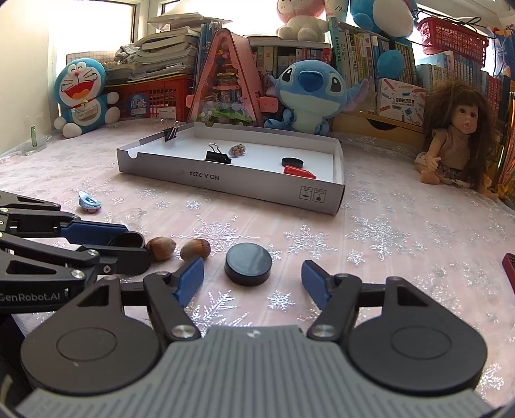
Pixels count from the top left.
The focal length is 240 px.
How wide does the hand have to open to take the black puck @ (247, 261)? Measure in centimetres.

Roughly 3.2 cm.

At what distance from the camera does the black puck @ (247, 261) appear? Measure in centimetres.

The camera is 16.4 cm from the black puck @ (247, 261).

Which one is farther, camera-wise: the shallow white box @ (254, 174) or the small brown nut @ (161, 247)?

The shallow white box is deeper.

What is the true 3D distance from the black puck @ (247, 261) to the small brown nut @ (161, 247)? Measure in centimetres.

Approximately 6.3 cm.

